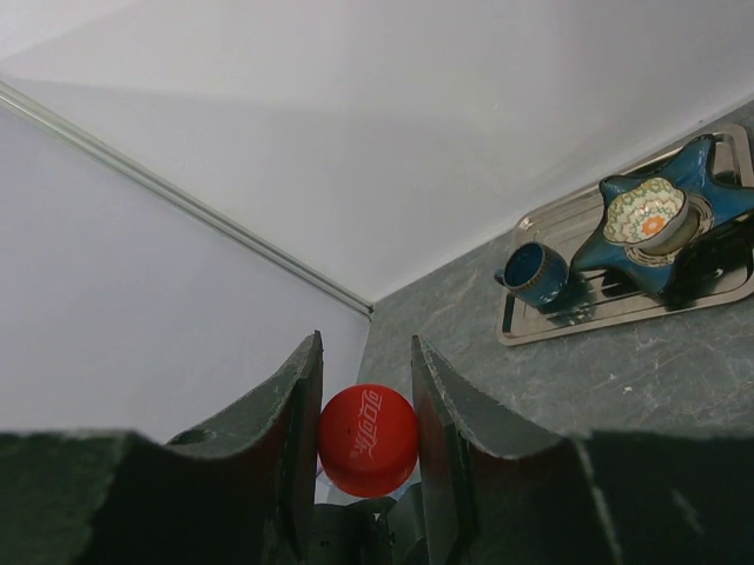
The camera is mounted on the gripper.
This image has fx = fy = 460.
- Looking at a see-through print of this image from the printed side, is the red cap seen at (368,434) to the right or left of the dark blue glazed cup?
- Left.
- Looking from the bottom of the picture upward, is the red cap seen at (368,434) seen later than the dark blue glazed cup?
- No.
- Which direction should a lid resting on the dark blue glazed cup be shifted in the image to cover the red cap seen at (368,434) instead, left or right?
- Left.
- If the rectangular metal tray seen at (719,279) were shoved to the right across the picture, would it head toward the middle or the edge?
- The edge.
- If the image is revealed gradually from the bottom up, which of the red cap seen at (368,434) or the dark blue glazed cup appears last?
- The dark blue glazed cup.
